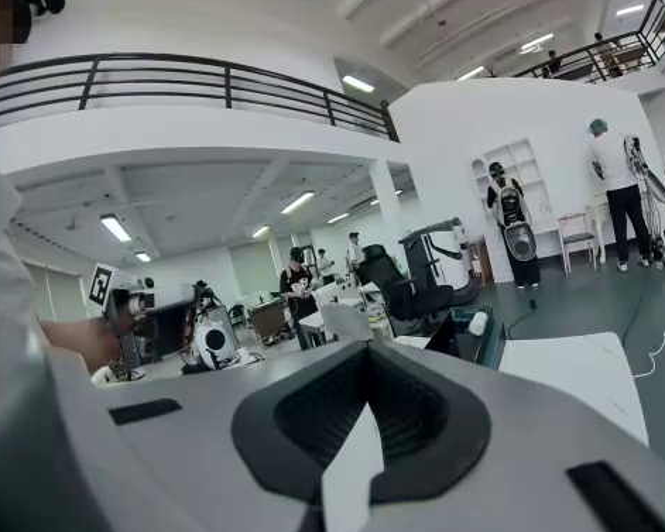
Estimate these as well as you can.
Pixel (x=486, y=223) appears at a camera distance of 2.66 m.
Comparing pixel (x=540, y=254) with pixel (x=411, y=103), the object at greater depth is pixel (x=411, y=103).
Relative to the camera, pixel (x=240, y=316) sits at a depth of 6.30 m.
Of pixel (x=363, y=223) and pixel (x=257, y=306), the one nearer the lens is pixel (x=257, y=306).
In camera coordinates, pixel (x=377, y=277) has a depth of 2.03 m.
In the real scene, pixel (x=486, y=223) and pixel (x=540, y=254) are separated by 0.98 m, point to point.
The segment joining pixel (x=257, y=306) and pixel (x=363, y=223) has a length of 3.72 m.
